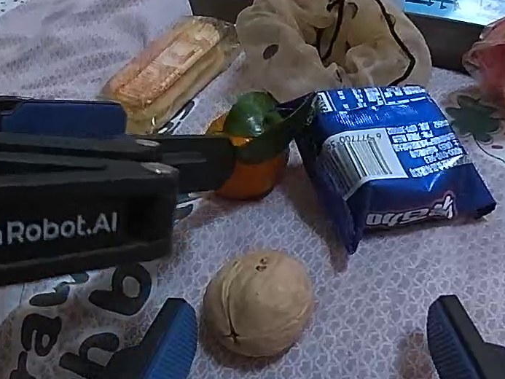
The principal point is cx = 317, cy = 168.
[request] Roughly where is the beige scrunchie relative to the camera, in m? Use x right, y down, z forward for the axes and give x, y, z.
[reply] (0.002, -0.080, 0.214)
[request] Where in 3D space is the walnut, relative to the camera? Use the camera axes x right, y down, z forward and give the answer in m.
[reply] (-0.015, 0.031, 0.119)
